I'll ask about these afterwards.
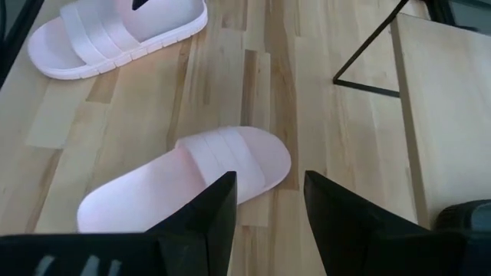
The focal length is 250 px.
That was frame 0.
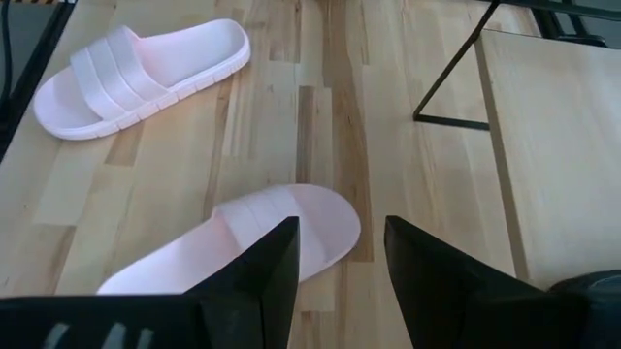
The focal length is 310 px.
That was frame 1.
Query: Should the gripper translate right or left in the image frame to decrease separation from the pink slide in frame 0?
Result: left
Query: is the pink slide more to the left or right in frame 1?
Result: left
